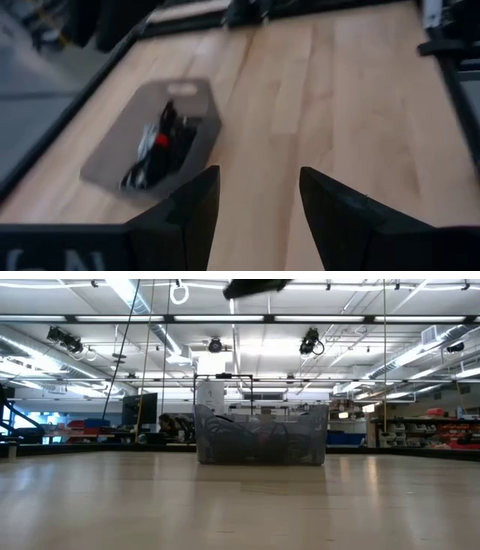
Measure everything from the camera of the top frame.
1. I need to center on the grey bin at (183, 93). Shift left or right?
Left
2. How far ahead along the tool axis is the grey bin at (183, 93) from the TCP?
30.8 cm
